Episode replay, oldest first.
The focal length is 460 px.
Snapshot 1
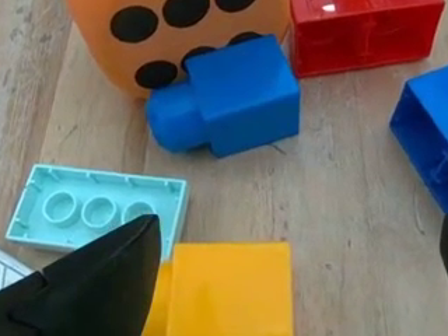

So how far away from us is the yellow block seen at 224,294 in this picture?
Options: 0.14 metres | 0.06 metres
0.14 metres
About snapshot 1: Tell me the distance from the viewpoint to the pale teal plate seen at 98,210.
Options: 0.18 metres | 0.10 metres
0.18 metres
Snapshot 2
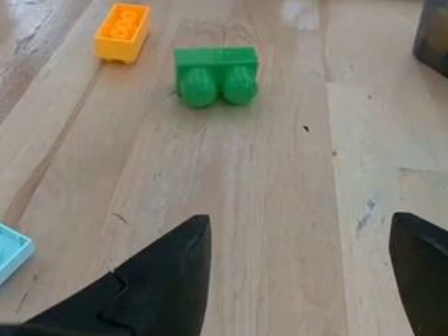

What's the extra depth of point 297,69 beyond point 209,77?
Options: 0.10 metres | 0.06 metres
0.06 metres
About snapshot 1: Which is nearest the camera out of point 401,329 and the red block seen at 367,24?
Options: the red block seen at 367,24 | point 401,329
point 401,329
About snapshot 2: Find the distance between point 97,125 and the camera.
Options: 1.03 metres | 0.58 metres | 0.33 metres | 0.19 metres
0.33 metres
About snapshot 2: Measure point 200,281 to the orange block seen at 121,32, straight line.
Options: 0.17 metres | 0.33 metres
0.33 metres
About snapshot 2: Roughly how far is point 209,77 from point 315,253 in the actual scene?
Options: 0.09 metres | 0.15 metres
0.15 metres
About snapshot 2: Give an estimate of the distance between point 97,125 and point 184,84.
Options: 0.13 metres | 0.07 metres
0.07 metres
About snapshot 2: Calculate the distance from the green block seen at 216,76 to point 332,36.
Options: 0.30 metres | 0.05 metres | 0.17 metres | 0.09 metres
0.17 metres
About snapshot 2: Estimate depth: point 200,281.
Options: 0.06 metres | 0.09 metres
0.09 metres
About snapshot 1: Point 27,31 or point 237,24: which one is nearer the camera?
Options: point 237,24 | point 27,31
point 237,24
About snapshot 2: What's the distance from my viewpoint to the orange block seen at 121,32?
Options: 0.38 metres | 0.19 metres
0.38 metres
